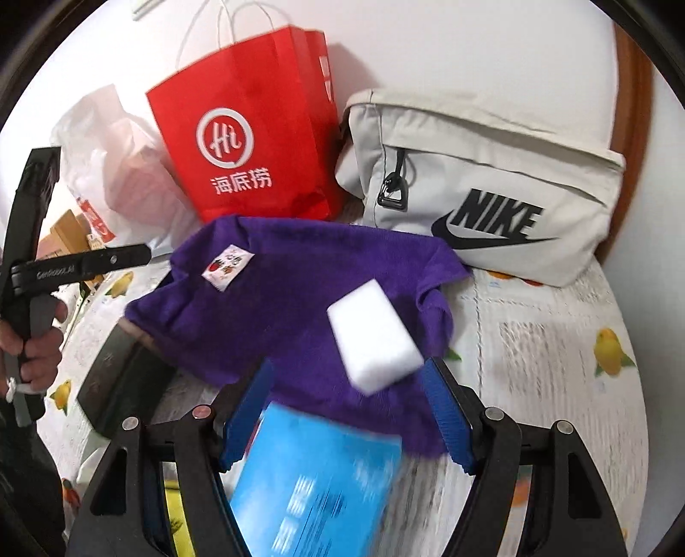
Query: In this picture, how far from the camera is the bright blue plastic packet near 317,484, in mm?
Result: 114 millimeters
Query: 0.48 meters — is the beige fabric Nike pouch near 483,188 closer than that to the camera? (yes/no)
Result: Yes
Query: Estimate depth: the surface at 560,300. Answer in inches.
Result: 9.3 inches
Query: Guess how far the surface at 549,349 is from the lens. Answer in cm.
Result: 20.2 centimeters
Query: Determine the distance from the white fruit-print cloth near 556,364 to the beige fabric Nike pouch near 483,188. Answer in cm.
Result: 18.4 centimeters
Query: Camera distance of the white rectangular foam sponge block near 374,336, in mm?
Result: 185 millimeters
